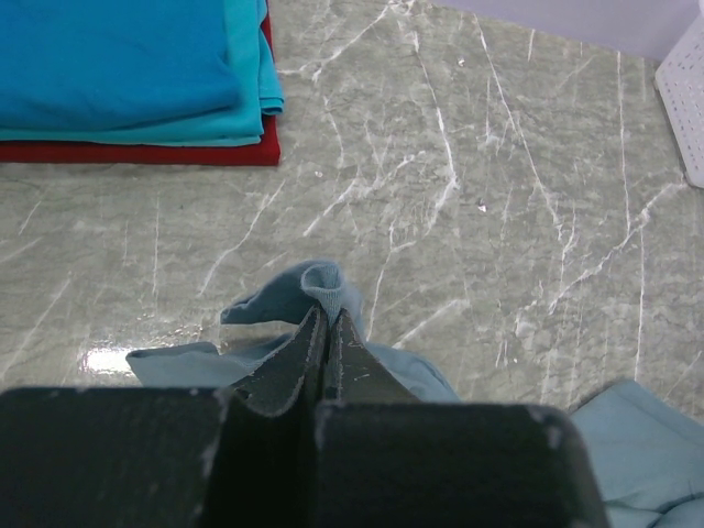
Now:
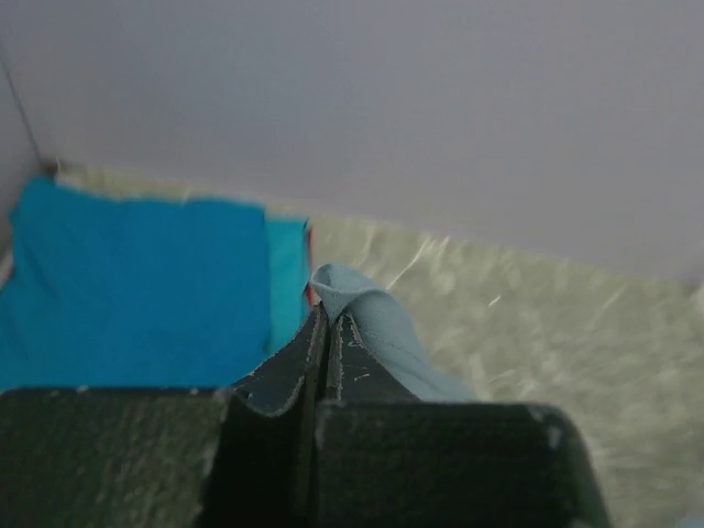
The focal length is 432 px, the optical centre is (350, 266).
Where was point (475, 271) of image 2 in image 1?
[442, 33]
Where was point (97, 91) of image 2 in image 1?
out of view
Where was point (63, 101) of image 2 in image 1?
out of view
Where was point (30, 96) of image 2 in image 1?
out of view
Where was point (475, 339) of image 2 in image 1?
[440, 95]
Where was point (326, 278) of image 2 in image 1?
moved
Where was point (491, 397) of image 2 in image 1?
[453, 146]
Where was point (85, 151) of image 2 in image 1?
out of view
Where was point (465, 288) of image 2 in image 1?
[431, 49]
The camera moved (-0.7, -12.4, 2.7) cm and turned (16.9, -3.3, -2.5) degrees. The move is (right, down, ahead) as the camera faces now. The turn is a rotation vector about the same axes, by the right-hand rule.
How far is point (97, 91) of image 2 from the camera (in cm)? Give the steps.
Same point in image 1: out of view, so can't triangulate
Depth by eye ≈ 43.2 cm
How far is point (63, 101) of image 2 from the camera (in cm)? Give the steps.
Same point in image 1: out of view, so can't triangulate
Depth by eye ≈ 44.2 cm
